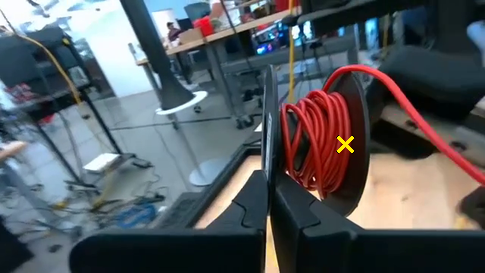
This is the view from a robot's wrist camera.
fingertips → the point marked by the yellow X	0.038 metres
